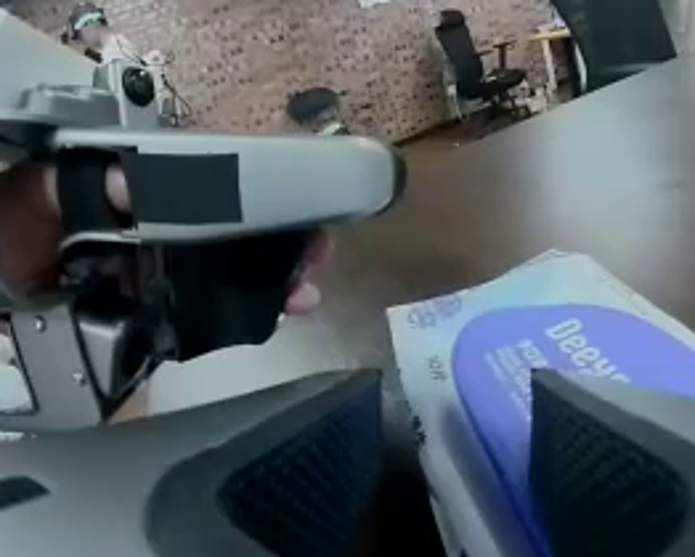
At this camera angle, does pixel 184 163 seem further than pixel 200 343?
No

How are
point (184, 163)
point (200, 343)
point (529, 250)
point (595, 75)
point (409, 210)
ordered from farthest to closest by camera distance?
point (595, 75) > point (409, 210) > point (529, 250) > point (200, 343) > point (184, 163)

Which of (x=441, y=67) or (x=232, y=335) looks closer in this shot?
(x=232, y=335)

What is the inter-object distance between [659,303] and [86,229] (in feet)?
0.787

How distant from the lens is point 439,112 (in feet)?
12.076

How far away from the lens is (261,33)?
9.811 ft

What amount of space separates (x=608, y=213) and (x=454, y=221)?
12.3 cm

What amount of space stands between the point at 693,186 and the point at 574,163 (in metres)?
0.122

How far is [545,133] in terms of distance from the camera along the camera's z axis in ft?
1.340

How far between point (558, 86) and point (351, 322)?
4.692 metres

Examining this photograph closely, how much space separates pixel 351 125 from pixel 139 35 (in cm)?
196.8

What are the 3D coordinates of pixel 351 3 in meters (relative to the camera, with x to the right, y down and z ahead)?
(-0.063, -2.405, 3.050)

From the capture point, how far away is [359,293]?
0.289m

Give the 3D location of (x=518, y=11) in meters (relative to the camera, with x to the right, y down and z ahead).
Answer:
(1.783, -2.867, 3.423)

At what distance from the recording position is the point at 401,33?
3.260 m

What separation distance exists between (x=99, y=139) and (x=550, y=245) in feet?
0.808

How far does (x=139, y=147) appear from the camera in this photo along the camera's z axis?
108 mm

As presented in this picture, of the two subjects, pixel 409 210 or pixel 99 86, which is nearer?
pixel 99 86

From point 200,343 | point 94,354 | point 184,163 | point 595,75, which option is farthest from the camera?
point 595,75

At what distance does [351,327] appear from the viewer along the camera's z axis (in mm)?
262

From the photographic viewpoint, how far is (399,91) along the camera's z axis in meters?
3.492

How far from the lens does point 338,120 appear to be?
335.8cm

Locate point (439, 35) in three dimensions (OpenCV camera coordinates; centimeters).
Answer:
(75.2, -214.5, 305.7)
